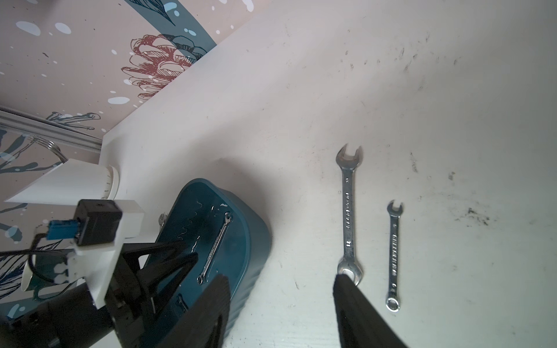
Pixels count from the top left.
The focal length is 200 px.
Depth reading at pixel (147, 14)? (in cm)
Somewhere near 40.1 cm.
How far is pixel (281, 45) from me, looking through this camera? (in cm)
35.1 cm from the camera.
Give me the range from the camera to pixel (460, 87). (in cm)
Somewhere near 20.5 cm.
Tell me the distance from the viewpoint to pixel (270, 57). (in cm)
Around 35.9 cm.
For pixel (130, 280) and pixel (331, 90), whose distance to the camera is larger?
Looks like pixel (331, 90).
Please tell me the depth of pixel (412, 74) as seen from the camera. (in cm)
It's roughly 23.1 cm from the lens.
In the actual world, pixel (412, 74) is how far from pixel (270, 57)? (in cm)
approx 23.4 cm
